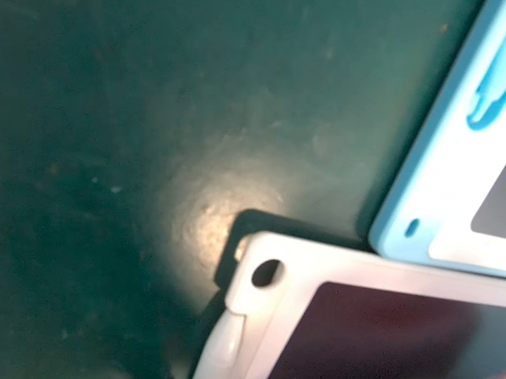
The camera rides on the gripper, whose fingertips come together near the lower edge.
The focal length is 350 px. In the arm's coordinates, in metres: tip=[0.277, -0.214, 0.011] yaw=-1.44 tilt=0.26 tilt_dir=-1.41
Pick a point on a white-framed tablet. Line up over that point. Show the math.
White-framed tablet: at (356, 346)
Spot straight below the gripper: (205, 371)
Error right in the image ≈ 0.043 m
Error up in the image ≈ 0.003 m
Image right, in the arm's axes = (cos(yaw), sin(yaw)) = (cos(-1.44), sin(-1.44)) = (0.130, -0.991)
Image up, in the arm's axes = (-sin(yaw), cos(yaw)) = (0.991, 0.130)
Move = error right × image right + error up × image up = 0.043 × (0.130, -0.991) + 0.003 × (0.991, 0.130) = (0.009, -0.042) m
Target = tip + move = (0.277, -0.214) + (0.009, -0.042) = (0.286, -0.256) m
Length of the move = √(0.009² + (-0.042)²) = 0.043 m
Lined up to begin with (within 0.02 m)? 0.043 ≥ 0.02, so no
